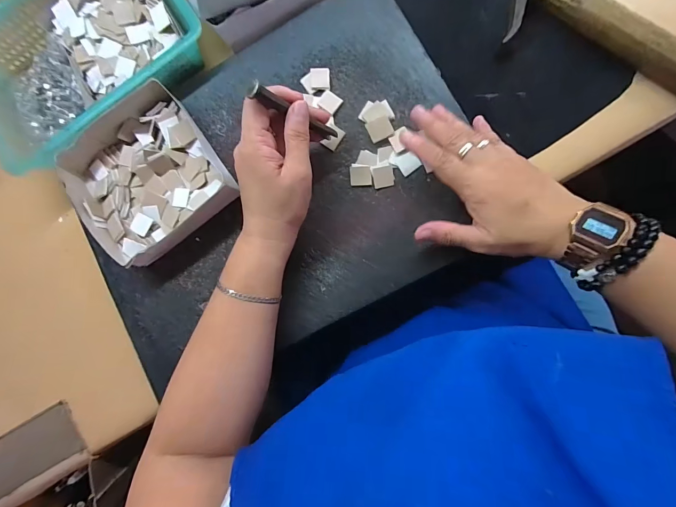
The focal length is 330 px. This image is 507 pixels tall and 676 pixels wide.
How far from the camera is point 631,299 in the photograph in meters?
0.250

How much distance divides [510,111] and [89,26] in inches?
17.88

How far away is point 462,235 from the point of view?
28.7 centimetres

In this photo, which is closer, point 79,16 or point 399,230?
point 399,230

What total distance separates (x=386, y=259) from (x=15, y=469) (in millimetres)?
475

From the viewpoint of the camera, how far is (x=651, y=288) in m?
0.240

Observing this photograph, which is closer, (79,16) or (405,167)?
(405,167)

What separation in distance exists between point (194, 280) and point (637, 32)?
480 mm

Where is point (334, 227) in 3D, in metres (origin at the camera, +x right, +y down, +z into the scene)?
(-0.004, -0.026, 0.333)

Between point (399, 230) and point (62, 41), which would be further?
point (62, 41)

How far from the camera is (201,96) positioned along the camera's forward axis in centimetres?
35.7

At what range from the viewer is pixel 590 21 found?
0.317 metres

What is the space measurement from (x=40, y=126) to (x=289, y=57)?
28.6 cm

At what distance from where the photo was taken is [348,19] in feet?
1.119

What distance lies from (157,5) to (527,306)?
0.514m

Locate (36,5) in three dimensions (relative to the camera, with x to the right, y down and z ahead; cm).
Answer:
(-32.2, -26.5, 35.4)

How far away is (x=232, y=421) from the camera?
278 mm

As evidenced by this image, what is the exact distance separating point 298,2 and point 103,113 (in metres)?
0.229

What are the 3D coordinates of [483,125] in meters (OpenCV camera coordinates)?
(0.136, -0.120, 0.316)

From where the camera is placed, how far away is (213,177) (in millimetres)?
332

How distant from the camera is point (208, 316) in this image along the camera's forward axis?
0.969ft
